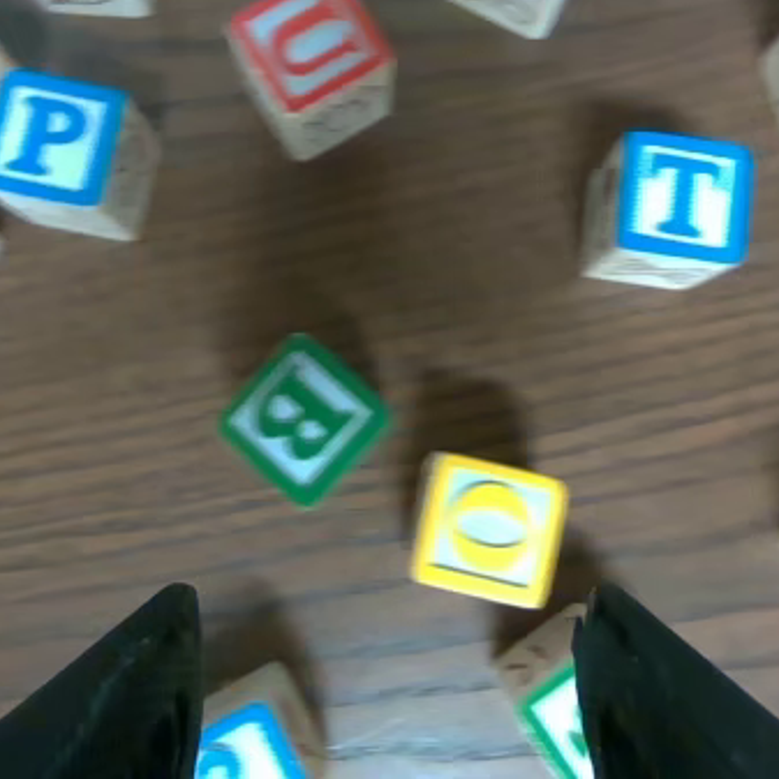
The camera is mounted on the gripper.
lateral gap to the green block at column 303, row 421 - left 2 cm
L/R of the yellow block at column 495, row 567 w.r.t. gripper - right
